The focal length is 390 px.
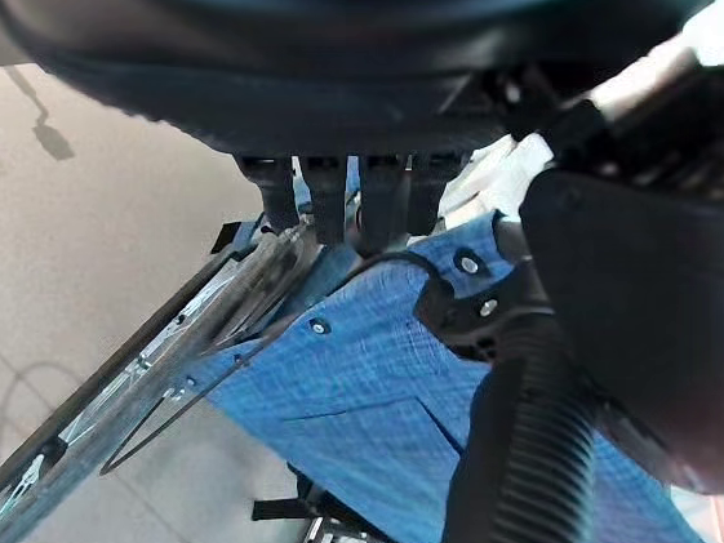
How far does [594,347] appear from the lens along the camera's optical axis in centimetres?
6.7

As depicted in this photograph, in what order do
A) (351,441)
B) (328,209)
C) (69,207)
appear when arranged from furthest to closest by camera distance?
(69,207) > (351,441) > (328,209)

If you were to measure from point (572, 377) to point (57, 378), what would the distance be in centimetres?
72.0

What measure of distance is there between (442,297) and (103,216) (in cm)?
77.1

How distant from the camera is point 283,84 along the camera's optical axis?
6.0cm

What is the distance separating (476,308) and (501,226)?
4.9cm

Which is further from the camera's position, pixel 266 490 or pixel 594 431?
pixel 266 490

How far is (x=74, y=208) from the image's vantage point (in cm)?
70.2

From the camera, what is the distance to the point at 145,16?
5.1 centimetres

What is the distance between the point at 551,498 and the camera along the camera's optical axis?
0.061 m

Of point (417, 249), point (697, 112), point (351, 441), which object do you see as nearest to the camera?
point (697, 112)

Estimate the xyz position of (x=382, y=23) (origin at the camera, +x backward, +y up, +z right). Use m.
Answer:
(-0.053, 0.032, 0.003)

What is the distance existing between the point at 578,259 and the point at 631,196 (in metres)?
0.012

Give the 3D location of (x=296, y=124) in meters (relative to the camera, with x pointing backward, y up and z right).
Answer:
(-0.072, 0.026, -0.012)

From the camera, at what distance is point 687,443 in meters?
0.063

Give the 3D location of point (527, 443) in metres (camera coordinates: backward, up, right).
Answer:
(-0.068, -0.030, 0.029)

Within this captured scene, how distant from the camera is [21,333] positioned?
578 millimetres

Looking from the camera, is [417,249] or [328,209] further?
[417,249]

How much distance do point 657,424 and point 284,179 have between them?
0.117 metres

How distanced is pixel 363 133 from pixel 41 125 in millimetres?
904

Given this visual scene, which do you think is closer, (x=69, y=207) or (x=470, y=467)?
(x=470, y=467)

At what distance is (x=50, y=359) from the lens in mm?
588

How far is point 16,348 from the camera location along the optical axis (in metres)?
0.567
